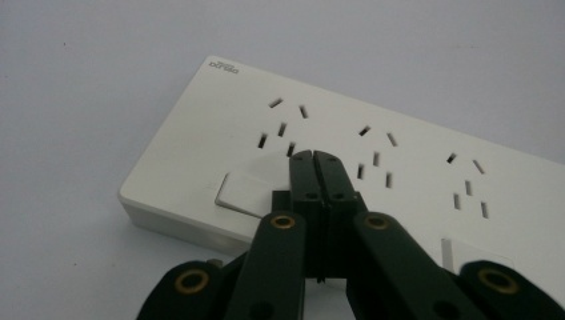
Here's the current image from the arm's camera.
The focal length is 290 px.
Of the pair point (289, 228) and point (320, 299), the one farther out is point (320, 299).
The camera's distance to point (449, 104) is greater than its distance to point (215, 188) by 9 centimeters.
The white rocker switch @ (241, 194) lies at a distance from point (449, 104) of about 17 centimeters.
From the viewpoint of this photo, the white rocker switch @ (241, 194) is 11 centimeters away.
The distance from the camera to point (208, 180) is 11 centimeters.
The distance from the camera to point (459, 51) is 24 centimeters.
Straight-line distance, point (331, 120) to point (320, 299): 8 centimeters.
